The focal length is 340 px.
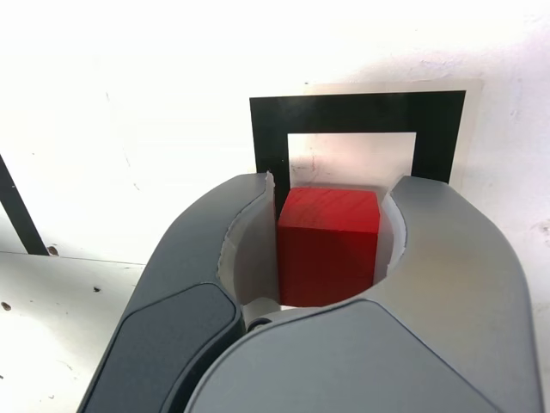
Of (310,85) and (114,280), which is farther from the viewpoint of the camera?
(114,280)

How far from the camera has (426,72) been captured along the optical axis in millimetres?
144

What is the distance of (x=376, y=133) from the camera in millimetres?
160

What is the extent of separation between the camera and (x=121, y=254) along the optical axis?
23.4 centimetres

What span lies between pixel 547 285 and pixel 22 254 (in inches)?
13.79

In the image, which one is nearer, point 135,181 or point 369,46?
point 369,46

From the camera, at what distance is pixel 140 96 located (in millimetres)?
176

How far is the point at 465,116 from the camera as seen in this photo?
149 millimetres

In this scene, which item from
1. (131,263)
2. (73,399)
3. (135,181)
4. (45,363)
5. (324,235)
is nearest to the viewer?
(324,235)

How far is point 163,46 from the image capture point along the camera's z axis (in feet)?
0.529

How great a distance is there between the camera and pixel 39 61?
17.8cm

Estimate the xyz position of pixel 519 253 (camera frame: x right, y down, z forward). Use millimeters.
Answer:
(130, 24, 174)

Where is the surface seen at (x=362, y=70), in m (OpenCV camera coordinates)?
(0.040, -0.060, 0.149)

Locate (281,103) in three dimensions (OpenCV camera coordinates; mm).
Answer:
(4, -50, 163)

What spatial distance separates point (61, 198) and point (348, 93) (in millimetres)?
193

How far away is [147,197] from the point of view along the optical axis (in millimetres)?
206

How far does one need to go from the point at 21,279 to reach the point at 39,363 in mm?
118

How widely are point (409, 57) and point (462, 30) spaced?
21 millimetres

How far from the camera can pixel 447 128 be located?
153 mm

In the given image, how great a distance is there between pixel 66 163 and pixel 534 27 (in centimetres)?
24.5

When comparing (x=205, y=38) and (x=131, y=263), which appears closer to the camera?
(x=205, y=38)

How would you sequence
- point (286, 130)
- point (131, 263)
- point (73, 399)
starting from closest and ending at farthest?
point (286, 130) < point (131, 263) < point (73, 399)
